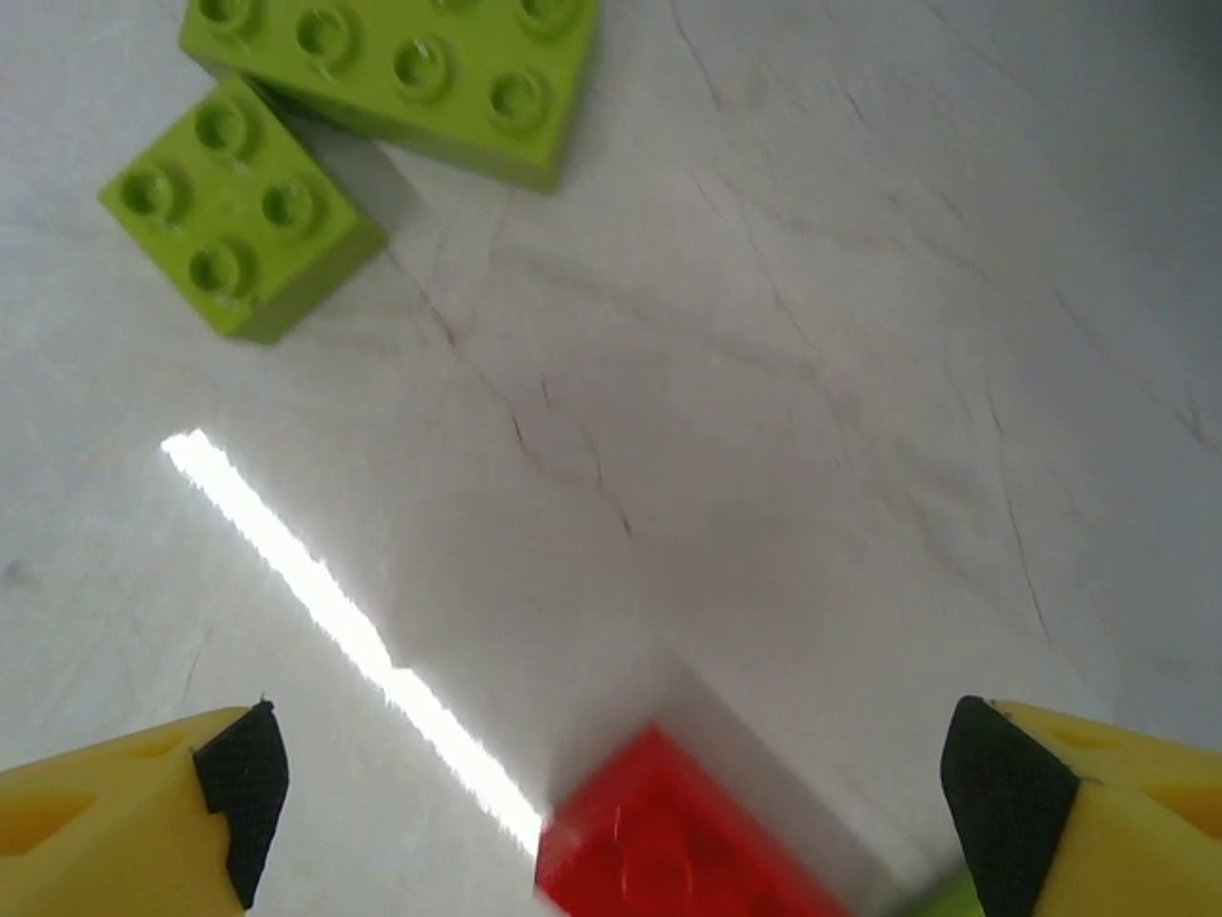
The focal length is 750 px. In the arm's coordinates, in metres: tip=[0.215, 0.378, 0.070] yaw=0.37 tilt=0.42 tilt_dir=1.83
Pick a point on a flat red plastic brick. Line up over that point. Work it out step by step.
Flat red plastic brick: at (659, 851)
Where the gripper would land: (599, 625)
Gap right in the image ≈ 0.010 m
Gap up in the image ≈ -0.035 m
Image right, in the arm's axes = (cos(yaw), sin(yaw)) = (cos(0.37), sin(0.37)) = (0.932, 0.362)
Image up, in the arm's axes = (-sin(yaw), cos(yaw)) = (-0.362, 0.932)
Move = gap right × image right + gap up × image up = 0.010 × (0.932, 0.362) + (-0.035) × (-0.362, 0.932) = (0.022, -0.029) m
New position = tip + move = (0.215, 0.378) + (0.022, -0.029) = (0.237, 0.349) m
Length of the move = √(0.022² + (-0.029)²) = 0.036 m
Already lined up (within 0.02 m)? 0.036 ≥ 0.02, so no
